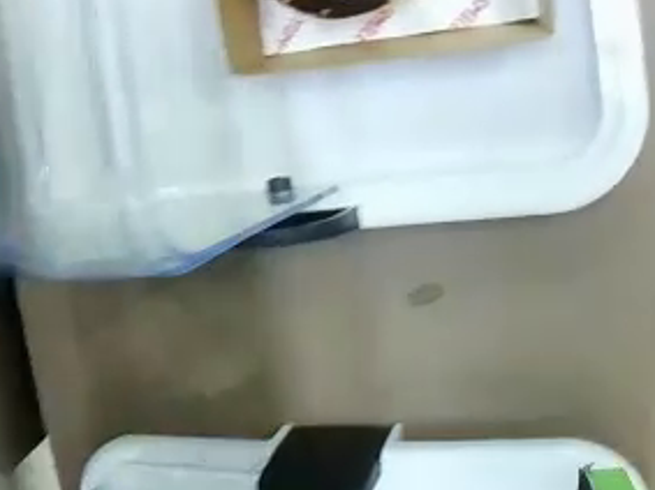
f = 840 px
> Next: the spot at <517, 179> or the spot at <59, 301>, which is closer to the camera?
spot at <517, 179>
> Need the closer of the spot at <595, 465> and the spot at <227, 273> to the camera.
spot at <595, 465>
> Give the depth of the spot at <302, 394> relative to the camera. Measure in inches. Round it. Leave out the unit.
17
> What depth does the camera see the spot at <366, 479> at in inches? Round it. Leave out the unit.
14
> I want to know how far the spot at <514, 95> is from the camera. Measure in inches. Round it. Leave out the unit.
14
